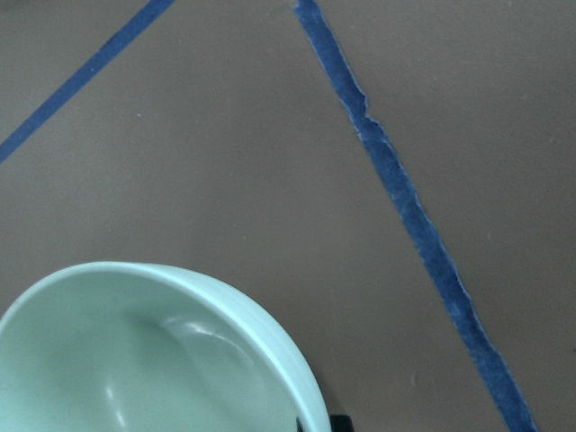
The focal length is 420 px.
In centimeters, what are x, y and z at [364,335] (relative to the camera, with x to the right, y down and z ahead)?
(3.0, 4.9, 16.9)

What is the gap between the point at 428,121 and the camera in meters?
0.15

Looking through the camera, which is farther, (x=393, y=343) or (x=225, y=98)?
(x=225, y=98)

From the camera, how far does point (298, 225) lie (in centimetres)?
17.8

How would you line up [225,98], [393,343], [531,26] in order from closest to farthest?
[531,26], [393,343], [225,98]

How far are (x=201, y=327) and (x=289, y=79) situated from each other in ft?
0.37

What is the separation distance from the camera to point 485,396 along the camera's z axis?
151mm

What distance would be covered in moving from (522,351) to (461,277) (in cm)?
3.2

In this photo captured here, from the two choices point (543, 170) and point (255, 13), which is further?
point (255, 13)

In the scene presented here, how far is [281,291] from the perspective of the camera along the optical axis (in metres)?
0.18

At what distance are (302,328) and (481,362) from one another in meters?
0.07

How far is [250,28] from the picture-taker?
18.3 cm

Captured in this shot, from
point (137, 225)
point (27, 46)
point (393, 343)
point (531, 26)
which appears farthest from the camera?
point (27, 46)

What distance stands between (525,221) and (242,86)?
125 millimetres

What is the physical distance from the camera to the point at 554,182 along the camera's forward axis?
5.47 inches

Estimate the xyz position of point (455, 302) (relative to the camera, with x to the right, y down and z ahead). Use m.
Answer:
(0.061, 0.033, 0.154)

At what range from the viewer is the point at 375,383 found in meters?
0.17

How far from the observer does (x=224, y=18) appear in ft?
0.62

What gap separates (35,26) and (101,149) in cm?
8.9

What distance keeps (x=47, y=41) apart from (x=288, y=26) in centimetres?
15.2

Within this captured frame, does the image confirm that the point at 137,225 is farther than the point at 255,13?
Yes

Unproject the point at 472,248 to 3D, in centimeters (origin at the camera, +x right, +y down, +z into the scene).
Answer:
(6.6, 1.2, 15.0)

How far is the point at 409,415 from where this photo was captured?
163mm
